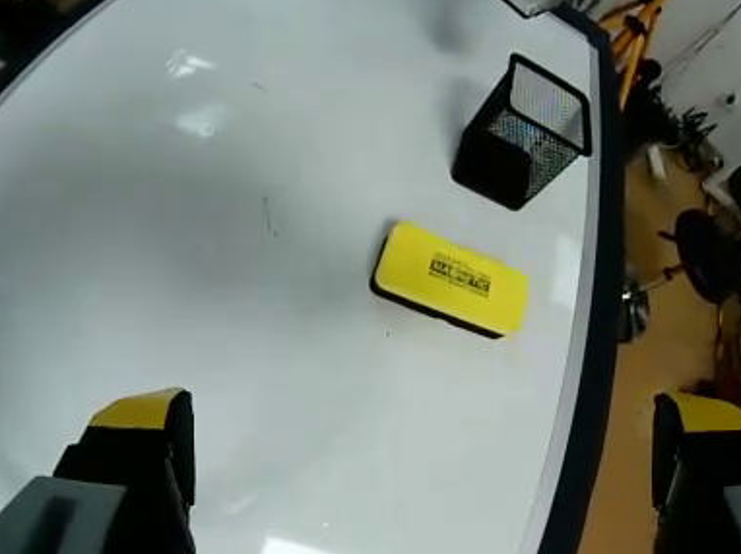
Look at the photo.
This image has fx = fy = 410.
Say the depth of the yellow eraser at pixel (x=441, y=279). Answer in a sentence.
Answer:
The yellow eraser at pixel (x=441, y=279) lies at roughly 272 millimeters from the camera.
